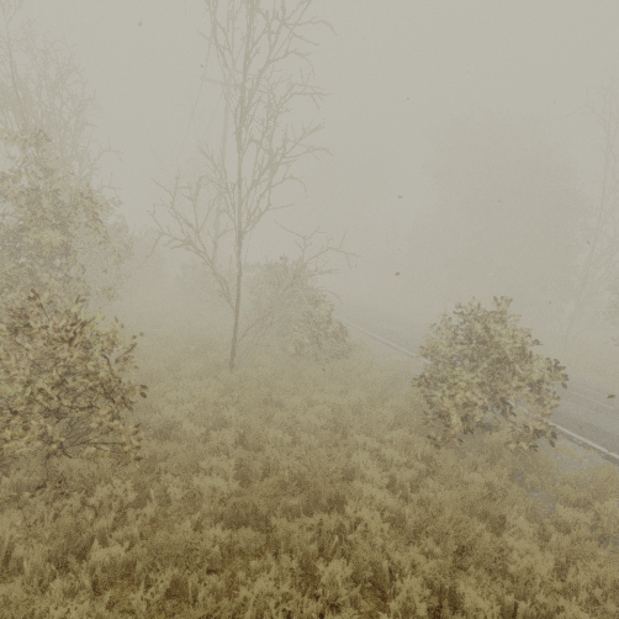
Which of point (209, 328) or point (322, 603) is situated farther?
point (209, 328)

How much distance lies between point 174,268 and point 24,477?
34.1m

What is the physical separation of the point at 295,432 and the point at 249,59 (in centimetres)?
808

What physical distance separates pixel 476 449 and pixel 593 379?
1243 centimetres

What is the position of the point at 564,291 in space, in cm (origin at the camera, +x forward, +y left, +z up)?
(2918, -1819, 120)

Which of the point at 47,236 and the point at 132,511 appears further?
the point at 47,236

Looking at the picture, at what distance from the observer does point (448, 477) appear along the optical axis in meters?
7.31

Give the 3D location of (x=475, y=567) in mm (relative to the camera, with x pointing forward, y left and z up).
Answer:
(5404, -2286, -3586)

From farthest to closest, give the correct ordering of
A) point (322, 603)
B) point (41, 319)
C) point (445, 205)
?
point (445, 205), point (41, 319), point (322, 603)

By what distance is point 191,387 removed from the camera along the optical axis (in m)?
9.60

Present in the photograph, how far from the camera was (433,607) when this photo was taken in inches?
175

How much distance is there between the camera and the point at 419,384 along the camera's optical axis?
30.9 ft

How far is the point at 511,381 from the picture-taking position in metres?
8.29

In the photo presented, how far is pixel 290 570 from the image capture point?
4862 mm

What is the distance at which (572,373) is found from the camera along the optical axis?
62.0ft

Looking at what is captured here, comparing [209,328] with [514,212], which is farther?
[514,212]

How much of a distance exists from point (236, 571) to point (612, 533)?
19.4 feet

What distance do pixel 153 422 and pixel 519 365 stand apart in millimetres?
7791

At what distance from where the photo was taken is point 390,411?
369 inches

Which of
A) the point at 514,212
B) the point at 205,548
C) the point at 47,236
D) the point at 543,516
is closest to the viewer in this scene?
the point at 205,548

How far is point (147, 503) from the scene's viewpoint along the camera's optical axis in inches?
202

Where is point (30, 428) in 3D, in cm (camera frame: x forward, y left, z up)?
(488, 361, -154)

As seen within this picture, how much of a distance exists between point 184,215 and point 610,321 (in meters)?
31.9
